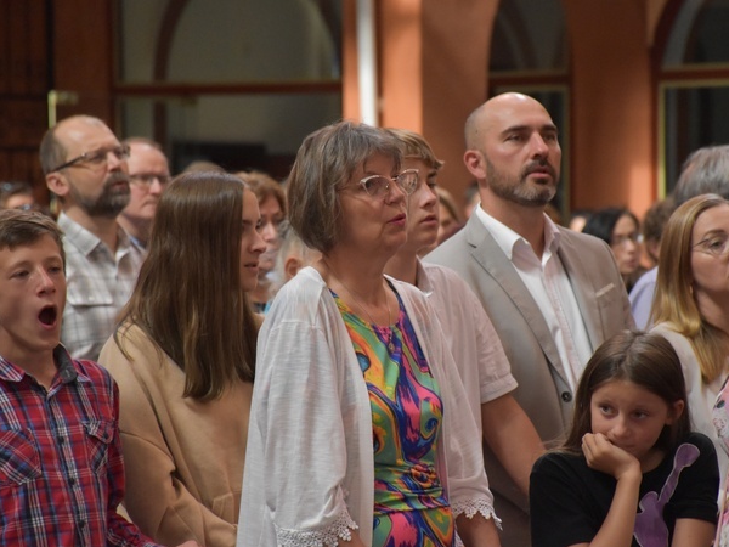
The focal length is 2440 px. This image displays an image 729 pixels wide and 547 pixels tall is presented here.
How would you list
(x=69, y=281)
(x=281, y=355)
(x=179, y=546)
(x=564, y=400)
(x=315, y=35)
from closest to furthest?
(x=281, y=355)
(x=179, y=546)
(x=564, y=400)
(x=69, y=281)
(x=315, y=35)

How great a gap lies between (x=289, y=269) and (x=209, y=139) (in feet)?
45.1

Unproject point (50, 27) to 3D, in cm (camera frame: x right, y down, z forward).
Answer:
(-261, -204, 2028)

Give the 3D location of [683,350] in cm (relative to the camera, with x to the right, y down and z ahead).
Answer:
(94, 23, 719)

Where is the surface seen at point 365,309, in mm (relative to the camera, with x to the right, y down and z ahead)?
(1, 74, 5041)

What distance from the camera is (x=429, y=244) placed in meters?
6.86

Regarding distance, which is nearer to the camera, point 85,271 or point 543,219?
point 543,219

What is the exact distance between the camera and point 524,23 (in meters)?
22.1

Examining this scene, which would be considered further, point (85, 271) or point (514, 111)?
point (85, 271)

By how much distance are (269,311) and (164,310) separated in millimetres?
1357

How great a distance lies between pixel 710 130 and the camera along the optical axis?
21.9m

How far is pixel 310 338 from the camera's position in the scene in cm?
468

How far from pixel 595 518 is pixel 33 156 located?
601 inches

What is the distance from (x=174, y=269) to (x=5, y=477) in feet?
3.43

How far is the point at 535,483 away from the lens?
5.38m

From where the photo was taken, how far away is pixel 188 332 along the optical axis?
6112 mm

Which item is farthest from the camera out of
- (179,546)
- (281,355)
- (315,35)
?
(315,35)

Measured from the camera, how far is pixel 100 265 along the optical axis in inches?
370

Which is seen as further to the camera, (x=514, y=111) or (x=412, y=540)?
(x=514, y=111)

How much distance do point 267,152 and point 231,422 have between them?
15566mm

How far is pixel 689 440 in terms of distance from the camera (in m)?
5.48

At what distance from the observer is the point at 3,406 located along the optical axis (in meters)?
5.41

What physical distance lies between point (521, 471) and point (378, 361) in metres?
1.54
